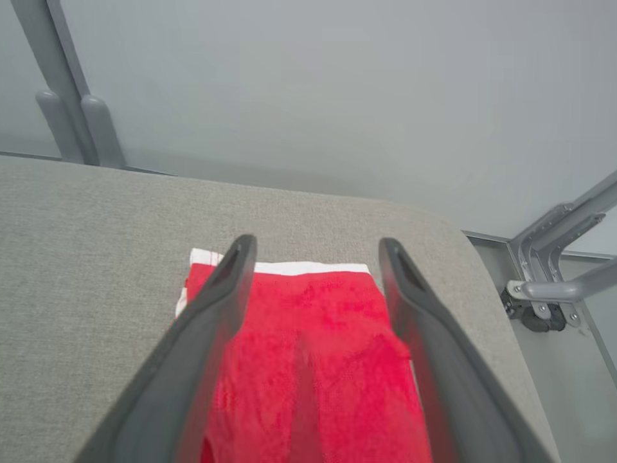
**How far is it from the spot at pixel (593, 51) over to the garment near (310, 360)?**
around 24.1 inches

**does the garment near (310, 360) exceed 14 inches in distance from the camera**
no

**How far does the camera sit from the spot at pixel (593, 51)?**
around 17.4 inches

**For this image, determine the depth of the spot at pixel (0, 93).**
around 20.0 inches

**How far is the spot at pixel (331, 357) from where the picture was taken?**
around 7.6 inches

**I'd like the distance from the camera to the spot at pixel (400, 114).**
around 21.3 inches

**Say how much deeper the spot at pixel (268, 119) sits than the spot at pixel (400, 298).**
around 18.6 inches

